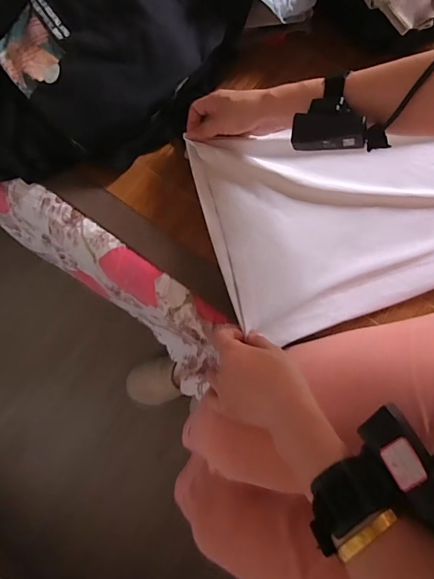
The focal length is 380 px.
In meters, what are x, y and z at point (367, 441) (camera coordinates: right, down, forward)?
(0.117, 0.109, 0.310)

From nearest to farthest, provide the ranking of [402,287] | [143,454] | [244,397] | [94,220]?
1. [244,397]
2. [402,287]
3. [94,220]
4. [143,454]

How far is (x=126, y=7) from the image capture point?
0.426 meters

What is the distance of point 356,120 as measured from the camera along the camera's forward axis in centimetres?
31.4

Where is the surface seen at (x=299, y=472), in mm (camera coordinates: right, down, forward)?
(70, 138, 338)

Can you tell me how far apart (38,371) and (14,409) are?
3.14 inches

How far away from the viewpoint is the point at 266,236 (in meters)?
0.463

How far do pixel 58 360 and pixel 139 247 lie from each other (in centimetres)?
59.2

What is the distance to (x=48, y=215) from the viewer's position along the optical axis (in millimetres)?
508

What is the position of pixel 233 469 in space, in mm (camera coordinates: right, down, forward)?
(22, 166, 426)

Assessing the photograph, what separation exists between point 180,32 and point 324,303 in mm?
379

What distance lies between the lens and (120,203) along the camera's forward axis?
0.497 meters

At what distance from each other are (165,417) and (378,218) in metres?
0.687

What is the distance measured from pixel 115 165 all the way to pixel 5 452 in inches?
27.61

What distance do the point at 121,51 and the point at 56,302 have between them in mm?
751

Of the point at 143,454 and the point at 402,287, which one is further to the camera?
the point at 143,454

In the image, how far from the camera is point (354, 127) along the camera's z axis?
0.316 m

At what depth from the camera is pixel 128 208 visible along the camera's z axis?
49.5cm

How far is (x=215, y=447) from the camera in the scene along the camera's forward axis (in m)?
0.430

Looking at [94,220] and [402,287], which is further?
[94,220]

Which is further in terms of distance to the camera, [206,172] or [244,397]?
[206,172]

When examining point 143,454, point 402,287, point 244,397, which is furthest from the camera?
point 143,454

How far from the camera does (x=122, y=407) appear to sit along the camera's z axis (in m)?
0.960
